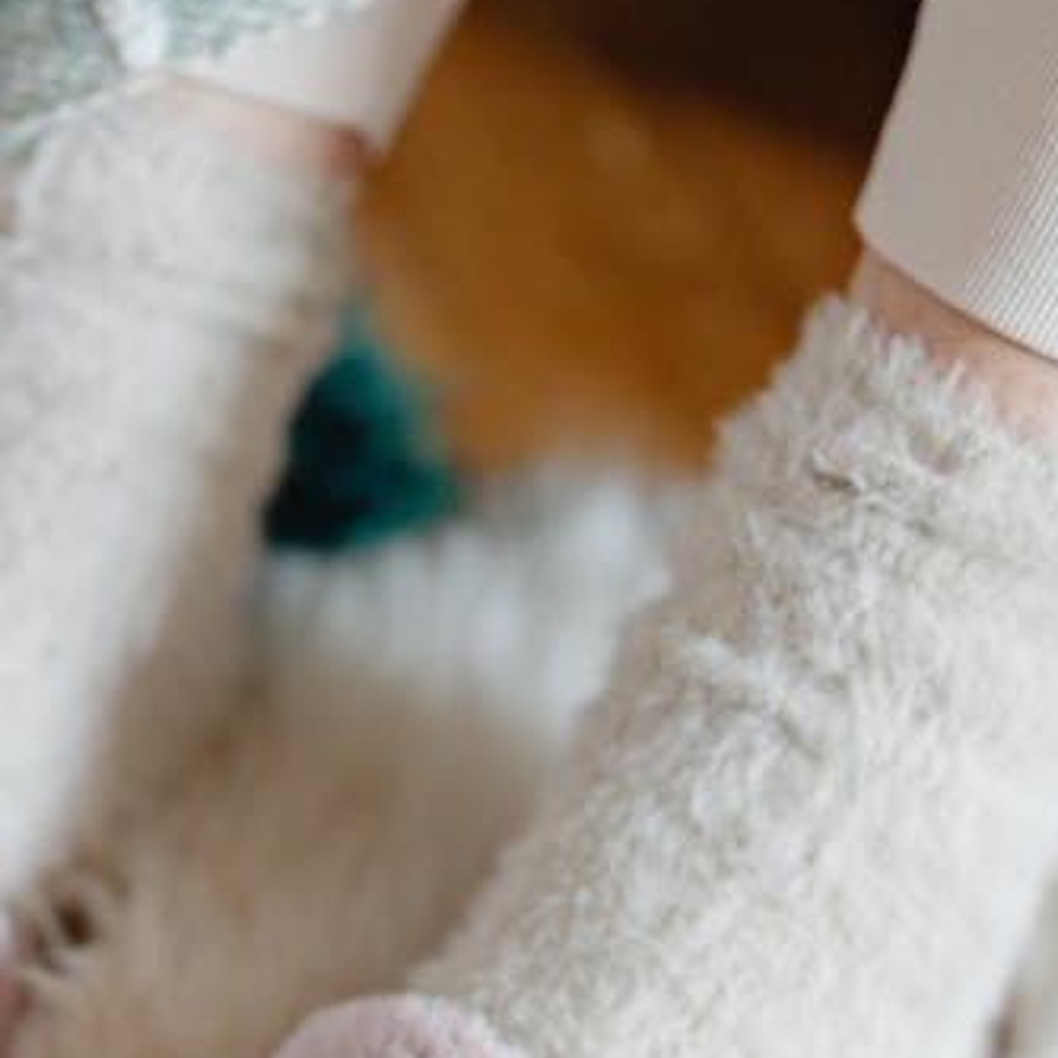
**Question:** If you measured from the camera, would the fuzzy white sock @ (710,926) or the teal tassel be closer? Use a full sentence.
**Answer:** Out of the fuzzy white sock @ (710,926) and the teal tassel, closest to the camera is the fuzzy white sock.

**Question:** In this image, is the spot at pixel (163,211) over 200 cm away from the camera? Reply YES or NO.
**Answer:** NO

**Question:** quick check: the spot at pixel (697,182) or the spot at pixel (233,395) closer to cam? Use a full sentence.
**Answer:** Weighing the spot at pixel (697,182) against the spot at pixel (233,395) for camera distance, the nearer is the spot at pixel (233,395).

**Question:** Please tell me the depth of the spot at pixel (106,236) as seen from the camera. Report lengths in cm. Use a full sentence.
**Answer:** From where the picture was taken, the spot at pixel (106,236) is about 94.5 cm away.

